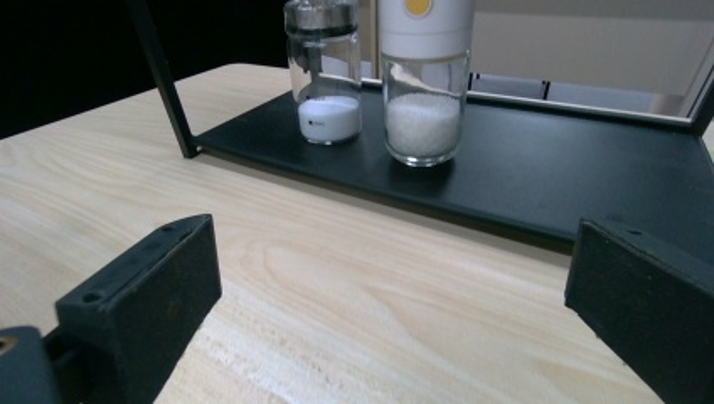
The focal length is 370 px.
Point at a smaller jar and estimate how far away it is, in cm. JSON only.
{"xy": [320, 21], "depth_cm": 26.1}
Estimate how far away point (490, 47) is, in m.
1.433
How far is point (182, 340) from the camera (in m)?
0.070
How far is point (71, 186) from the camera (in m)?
0.297
